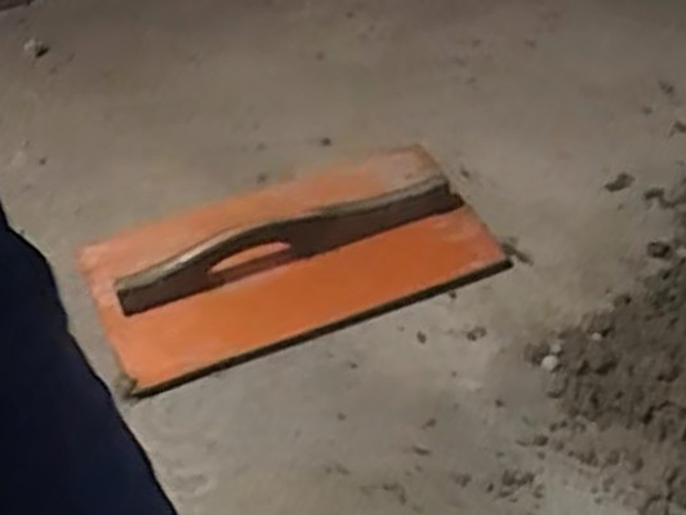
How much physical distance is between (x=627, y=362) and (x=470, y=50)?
41.8 cm

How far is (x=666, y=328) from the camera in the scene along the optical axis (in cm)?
79.2

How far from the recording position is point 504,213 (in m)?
0.923

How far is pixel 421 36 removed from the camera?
1.105 meters

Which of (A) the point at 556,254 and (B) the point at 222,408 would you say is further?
(A) the point at 556,254

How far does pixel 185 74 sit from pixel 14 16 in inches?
8.27

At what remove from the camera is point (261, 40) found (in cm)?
113.5

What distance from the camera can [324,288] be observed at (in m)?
0.832

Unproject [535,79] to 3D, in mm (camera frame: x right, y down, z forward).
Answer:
(195, -181, 1049)

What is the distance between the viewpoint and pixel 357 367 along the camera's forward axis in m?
0.796

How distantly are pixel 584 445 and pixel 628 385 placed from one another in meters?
0.059

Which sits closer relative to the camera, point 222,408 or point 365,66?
point 222,408

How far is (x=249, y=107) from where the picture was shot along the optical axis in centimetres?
103.1

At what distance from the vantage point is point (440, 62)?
1080 mm

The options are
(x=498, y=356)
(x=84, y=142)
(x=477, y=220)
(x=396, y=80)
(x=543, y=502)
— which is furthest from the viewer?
(x=396, y=80)

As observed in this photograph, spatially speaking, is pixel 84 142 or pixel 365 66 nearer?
pixel 84 142

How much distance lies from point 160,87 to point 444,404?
0.501 m

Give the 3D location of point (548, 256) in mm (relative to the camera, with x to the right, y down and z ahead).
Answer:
(175, -1, 879)

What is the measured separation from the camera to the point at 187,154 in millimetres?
992

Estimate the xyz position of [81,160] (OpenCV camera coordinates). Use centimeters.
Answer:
(-25.7, -9.5, 99.3)

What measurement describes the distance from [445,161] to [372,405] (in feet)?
0.952

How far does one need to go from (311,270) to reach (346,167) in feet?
0.477

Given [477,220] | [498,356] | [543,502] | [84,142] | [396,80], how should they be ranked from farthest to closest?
1. [396,80]
2. [84,142]
3. [477,220]
4. [498,356]
5. [543,502]
